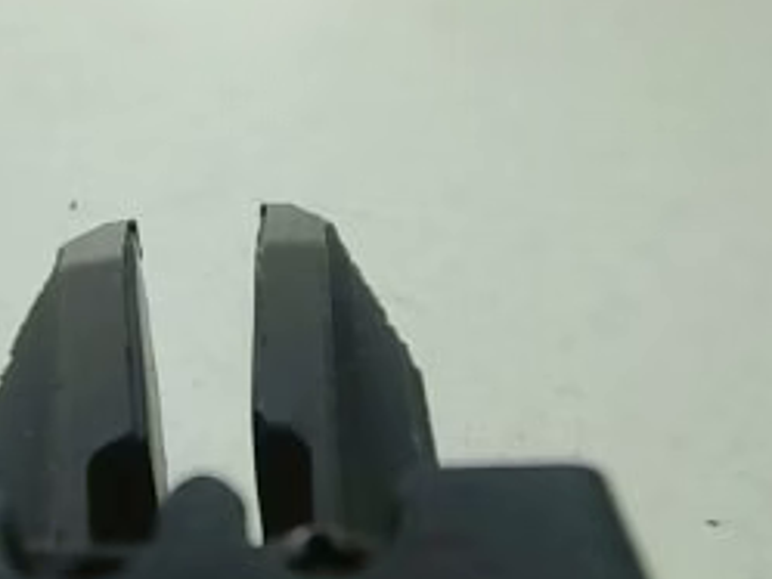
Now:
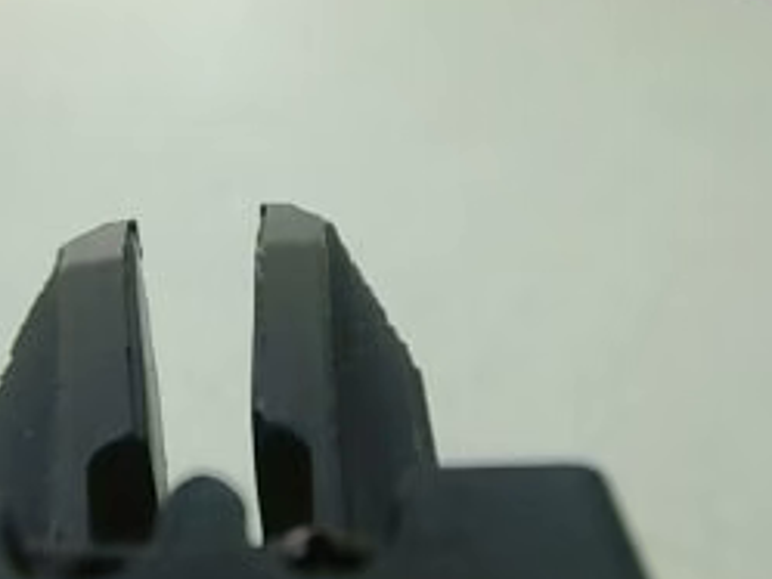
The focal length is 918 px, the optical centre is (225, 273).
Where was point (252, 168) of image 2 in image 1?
[346, 94]
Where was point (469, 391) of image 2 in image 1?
[583, 326]
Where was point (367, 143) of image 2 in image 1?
[464, 75]
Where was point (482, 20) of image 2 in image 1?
out of view
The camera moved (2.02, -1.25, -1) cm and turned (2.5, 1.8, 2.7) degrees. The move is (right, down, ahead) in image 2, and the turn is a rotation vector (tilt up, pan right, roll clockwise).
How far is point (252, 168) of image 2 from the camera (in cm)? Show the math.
Same point in image 1: (346, 94)
Lens distortion: small
Corrected for the turn = (346, 94) rotated by (-2.5, -1.8, -2.7) degrees = (308, 131)
Disparity in x = 308 - 252 = 56 px
Pixels from centre = 308 - 225 = 83 px
Depth = (focal length * move right - pixels from centre * move ahead) / disparity = (918 * 2.02 - 83 * (-1)) / 56 = (1854.36 - (-83)) / 56 = 1937.36 / 56 = 34.6 cm
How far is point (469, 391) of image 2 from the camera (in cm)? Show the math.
Same point in image 1: (583, 326)
Lens distortion: small
Corrected for the turn = (583, 326) rotated by (-2.5, -1.8, -2.7) degrees = (554, 349)
Disparity in x = 554 - 469 = 85 px
Pixels from centre = 554 - 225 = 329 px
Depth = (focal length * move right - pixels from centre * move ahead) / disparity = (918 * 2.02 - 329 * (-1)) / 85 = (1854.36 - (-329)) / 85 = 2183.36 / 85 = 25.7 cm
